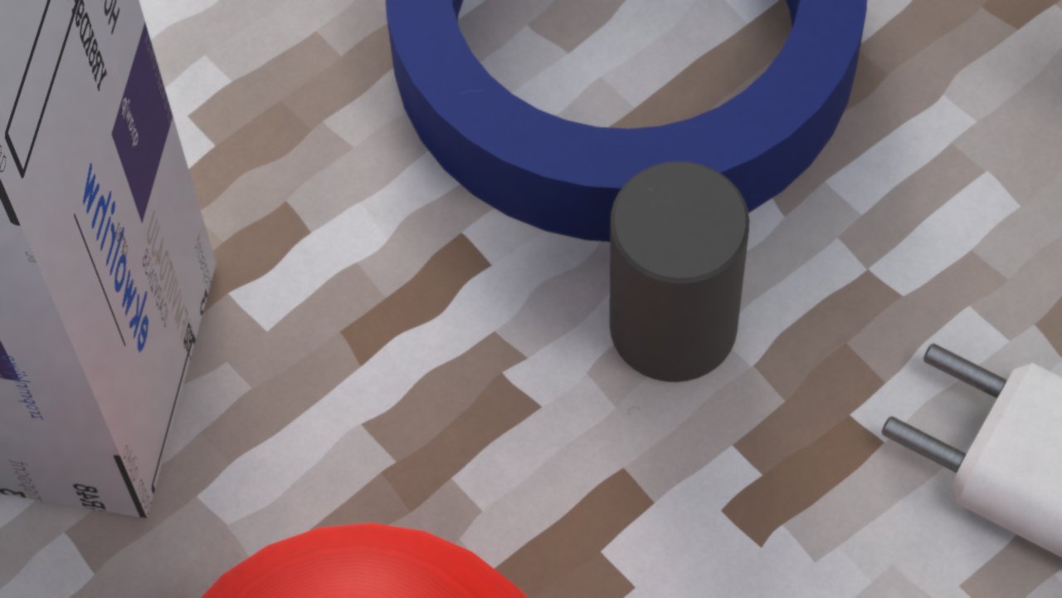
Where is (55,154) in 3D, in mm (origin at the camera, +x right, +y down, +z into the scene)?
(-78, -24, 410)

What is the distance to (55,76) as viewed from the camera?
0.40 metres

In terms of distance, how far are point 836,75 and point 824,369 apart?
0.06m

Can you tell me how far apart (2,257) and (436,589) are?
0.306ft

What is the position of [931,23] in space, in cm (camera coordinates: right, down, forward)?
(9.0, -6.2, 56.1)

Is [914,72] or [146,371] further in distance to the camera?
[914,72]

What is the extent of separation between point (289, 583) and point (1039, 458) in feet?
0.52

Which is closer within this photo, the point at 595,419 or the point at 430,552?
the point at 430,552

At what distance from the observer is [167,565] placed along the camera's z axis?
0.51 meters

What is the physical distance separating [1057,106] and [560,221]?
0.375 feet

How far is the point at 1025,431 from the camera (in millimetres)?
499

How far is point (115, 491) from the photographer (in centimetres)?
50.0

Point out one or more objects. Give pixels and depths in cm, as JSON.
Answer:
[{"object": "cylinder", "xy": [677, 270], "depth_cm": 48.2}]

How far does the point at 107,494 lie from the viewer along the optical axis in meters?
0.50

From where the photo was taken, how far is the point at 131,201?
461 mm

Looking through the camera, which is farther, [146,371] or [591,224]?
[591,224]

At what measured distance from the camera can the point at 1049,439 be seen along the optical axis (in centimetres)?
49.9

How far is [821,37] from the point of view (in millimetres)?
532
